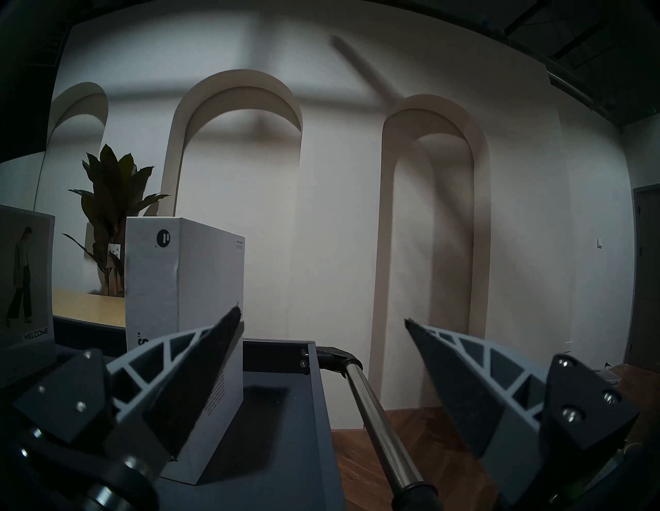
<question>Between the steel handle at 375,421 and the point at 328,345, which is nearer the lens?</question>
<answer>steel handle at 375,421</answer>
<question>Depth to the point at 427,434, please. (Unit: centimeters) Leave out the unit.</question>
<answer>140.0</answer>
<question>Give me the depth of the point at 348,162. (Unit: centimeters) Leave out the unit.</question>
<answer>153.2</answer>
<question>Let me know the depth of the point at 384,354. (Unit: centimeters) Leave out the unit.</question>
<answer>170.7</answer>
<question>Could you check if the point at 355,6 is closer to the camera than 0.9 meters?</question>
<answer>No</answer>
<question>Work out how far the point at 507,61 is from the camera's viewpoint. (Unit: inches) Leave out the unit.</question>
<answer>68.7</answer>
